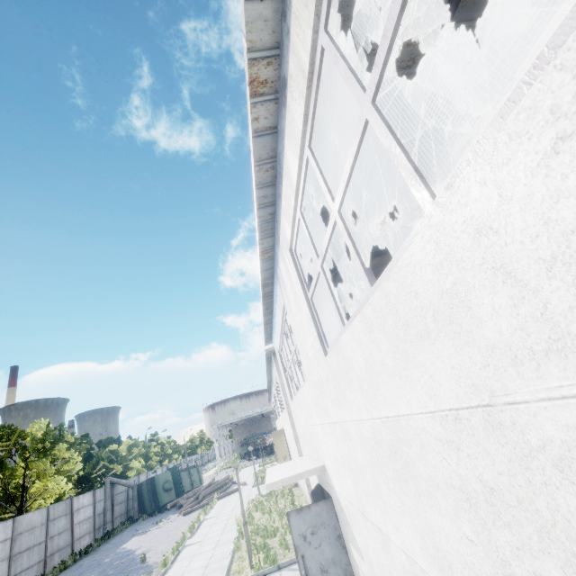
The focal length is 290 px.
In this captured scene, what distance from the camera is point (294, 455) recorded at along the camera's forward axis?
57.7 ft

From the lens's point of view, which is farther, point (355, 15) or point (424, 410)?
point (355, 15)

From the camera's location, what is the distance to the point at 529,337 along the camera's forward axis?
3.85 feet

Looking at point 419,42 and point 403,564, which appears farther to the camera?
point 419,42

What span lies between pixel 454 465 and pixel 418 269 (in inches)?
51.3

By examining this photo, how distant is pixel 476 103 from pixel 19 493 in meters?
37.5

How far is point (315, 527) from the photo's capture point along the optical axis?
692 centimetres

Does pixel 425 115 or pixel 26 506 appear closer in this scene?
pixel 425 115

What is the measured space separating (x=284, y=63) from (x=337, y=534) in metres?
9.21

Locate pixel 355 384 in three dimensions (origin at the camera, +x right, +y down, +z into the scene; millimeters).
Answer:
(804, 1160, 3453)

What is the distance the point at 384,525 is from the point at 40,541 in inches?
1023

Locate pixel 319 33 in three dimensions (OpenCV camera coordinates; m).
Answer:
(0.27, -2.18, 2.46)

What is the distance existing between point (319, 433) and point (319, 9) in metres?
7.16

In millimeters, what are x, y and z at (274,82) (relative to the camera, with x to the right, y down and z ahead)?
(-166, -2622, 3672)

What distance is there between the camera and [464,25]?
13.1 feet

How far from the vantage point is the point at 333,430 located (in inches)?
205

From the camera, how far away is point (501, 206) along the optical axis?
116 cm

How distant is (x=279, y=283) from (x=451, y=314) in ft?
20.3

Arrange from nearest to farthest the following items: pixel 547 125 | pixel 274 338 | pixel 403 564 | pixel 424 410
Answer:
pixel 547 125 → pixel 424 410 → pixel 403 564 → pixel 274 338

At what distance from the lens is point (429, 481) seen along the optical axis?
87.7 inches

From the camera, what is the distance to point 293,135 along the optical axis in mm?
3602

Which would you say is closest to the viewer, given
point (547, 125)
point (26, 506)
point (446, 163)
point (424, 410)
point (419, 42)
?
point (547, 125)

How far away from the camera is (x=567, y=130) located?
90 cm
